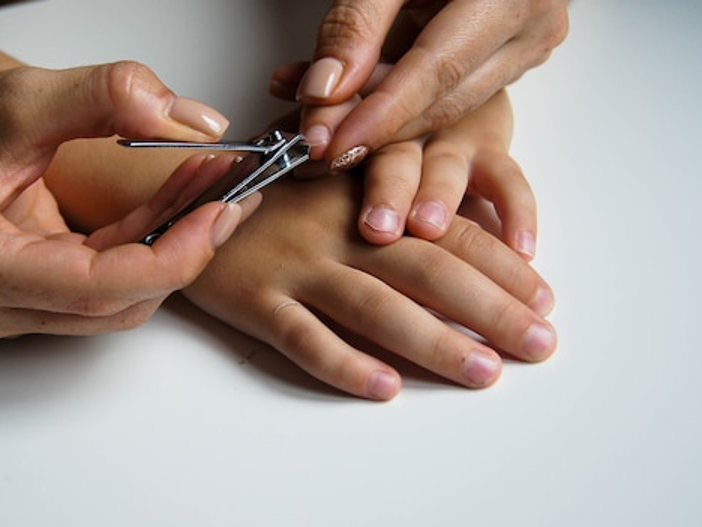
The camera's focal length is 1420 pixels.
camera to the metal nail clipper distance pls 40.0 cm
Estimate the physical length of the metal nail clipper from the picture. 5.4 cm
